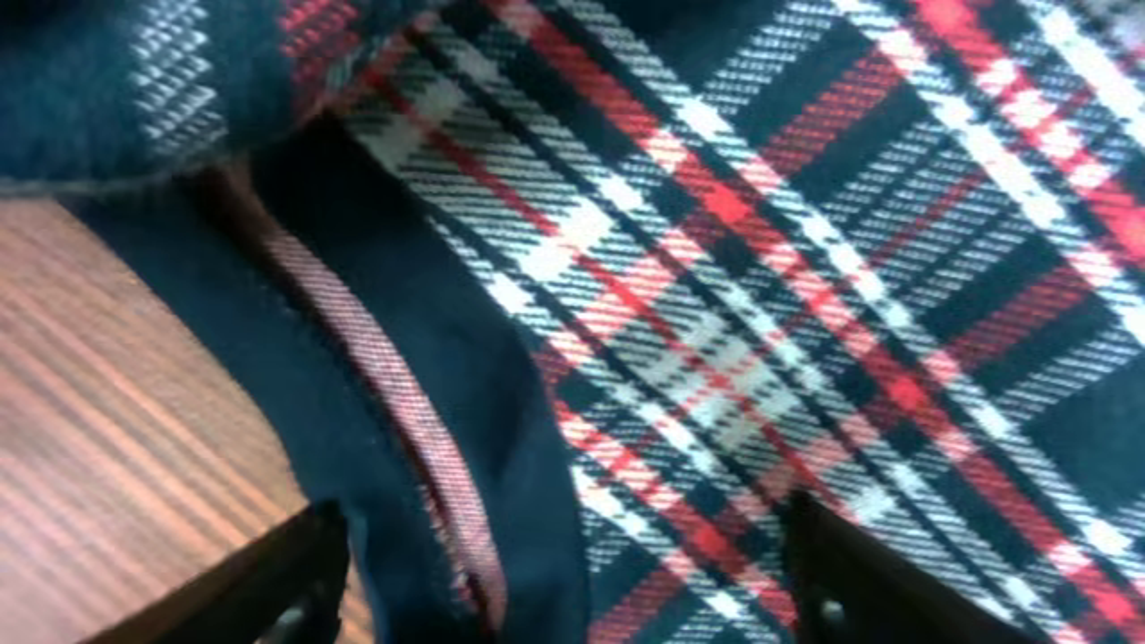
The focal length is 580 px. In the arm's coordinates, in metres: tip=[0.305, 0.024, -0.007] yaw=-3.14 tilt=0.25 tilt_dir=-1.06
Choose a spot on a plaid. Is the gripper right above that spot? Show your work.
Plaid: pixel (789, 213)
Where the gripper would land: (569, 522)
Offset right in the picture ≈ 0.033 m
Offset up in the picture ≈ 0.051 m
Picture right, in the arm's axes = (cos(yaw), sin(yaw)) = (cos(-3.14), sin(-3.14)) = (-1.000, -0.002)
Picture up, in the arm's axes = (-sin(yaw), cos(yaw)) = (0.002, -1.000)
Move = offset right × picture right + offset up × picture up = 0.033 × (-1.000, -0.002) + 0.051 × (0.002, -1.000) = (-0.033, -0.051) m
New position = tip + move = (0.305, 0.024) + (-0.033, -0.051) = (0.272, -0.027) m
Distance to move = √((-0.033)² + (-0.051)²) = 0.061 m
Lined up (within 0.02 m)? 0.061 ≥ 0.02, so no
